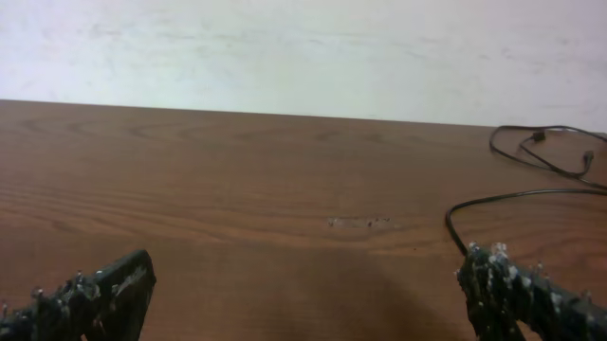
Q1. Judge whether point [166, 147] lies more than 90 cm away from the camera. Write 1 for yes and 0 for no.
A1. 0

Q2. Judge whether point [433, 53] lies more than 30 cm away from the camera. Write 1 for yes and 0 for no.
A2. 1

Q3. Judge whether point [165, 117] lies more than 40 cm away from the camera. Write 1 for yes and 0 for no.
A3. 1

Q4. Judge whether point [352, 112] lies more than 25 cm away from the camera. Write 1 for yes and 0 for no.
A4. 1

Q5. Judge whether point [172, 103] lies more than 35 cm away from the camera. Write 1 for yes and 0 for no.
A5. 1

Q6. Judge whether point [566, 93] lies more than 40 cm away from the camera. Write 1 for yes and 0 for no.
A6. 1

